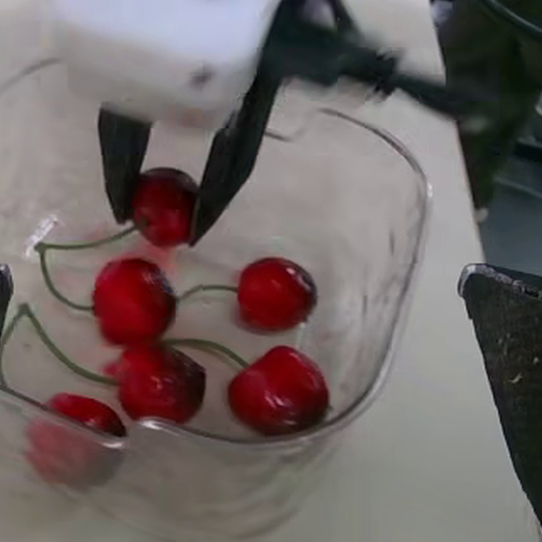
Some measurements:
1. In this image, is the glossy red pinched cherry at (279,395) narrower than 7cm? Yes or no?
yes
2. What's the depth to the glossy red pinched cherry at (279,395)? I need it in centimeters. Answer in a sentence.
The glossy red pinched cherry at (279,395) is at a depth of 21.2cm.
3. Estimate how far the fruit at (132,291) lies from the glossy red pinched cherry at (279,395) in the physical scene. I need it in centimeters. Answer in a sentence.
The 3D distance between the glossy red pinched cherry at (279,395) and the fruit at (132,291) comes to 6.0cm.
